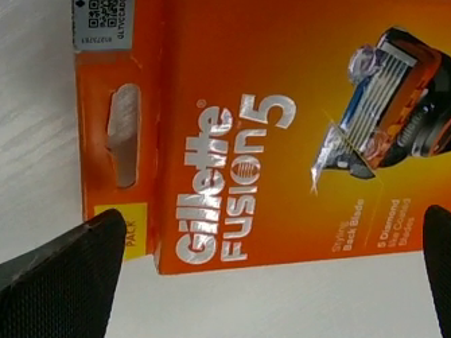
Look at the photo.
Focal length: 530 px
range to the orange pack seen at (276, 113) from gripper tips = 1.2 inches
